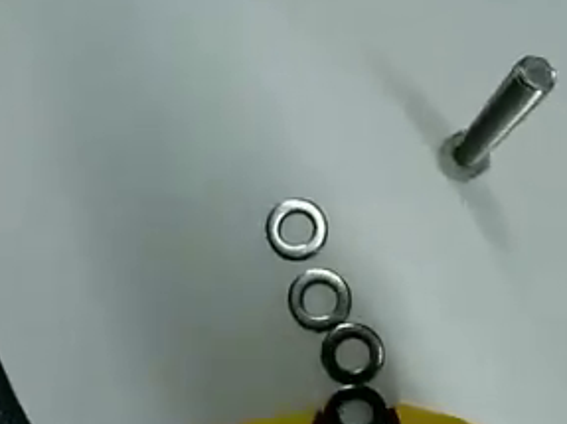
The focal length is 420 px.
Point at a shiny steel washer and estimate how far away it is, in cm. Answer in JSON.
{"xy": [295, 208], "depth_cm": 13.1}
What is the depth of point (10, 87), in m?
0.14
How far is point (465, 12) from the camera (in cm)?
14.5
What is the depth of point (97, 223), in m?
0.13
